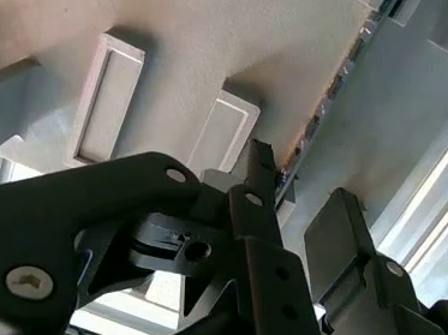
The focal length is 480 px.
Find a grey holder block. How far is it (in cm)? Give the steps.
Location: (119, 63)
Endpoints: (82, 96), (126, 111)
Apparent span = √((126 - 82)² + (111 - 96)²) = 46 px
Physical span ≈ 1.7 cm
Distance = focal length × physical span / apparent span = 480 × 1.7 / 46 = 17.7 cm
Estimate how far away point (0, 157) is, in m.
0.216
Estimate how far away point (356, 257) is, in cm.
12.9
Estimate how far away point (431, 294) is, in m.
0.251
